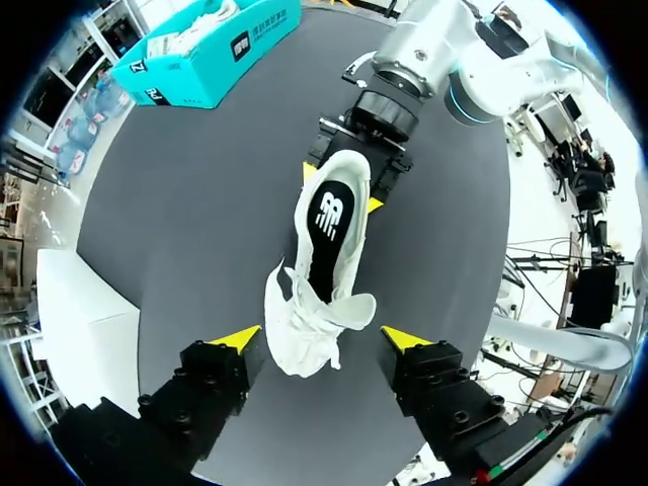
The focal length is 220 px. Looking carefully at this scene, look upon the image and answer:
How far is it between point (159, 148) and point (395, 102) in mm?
418

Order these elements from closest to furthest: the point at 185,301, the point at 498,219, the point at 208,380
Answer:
1. the point at 208,380
2. the point at 185,301
3. the point at 498,219

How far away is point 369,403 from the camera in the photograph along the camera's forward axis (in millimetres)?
303

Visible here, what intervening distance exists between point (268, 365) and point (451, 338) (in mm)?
328

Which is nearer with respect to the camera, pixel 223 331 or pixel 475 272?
pixel 223 331

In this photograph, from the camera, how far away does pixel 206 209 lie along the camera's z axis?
301mm

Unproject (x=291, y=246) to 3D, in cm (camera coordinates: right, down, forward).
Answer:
(-4.5, -0.3, 31.0)

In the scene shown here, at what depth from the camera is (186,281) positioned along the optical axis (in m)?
0.291

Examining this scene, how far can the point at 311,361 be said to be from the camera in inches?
10.26

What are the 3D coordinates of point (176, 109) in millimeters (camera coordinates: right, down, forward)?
(-310, -295, 303)

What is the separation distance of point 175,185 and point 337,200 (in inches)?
11.01

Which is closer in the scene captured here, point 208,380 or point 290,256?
point 208,380

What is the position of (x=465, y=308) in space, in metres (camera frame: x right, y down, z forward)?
(0.272, 0.114, 0.330)

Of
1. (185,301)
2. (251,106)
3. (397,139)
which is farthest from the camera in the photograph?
(251,106)

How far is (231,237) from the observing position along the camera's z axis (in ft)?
0.993

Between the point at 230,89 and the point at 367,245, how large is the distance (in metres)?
0.408

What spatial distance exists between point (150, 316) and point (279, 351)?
25.3 centimetres

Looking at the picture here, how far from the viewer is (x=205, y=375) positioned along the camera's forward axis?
6.6cm

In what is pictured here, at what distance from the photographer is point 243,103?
0.317 metres

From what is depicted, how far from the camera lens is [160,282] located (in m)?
0.286

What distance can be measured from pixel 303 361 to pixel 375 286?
0.505ft

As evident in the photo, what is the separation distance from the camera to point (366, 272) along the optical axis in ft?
1.038
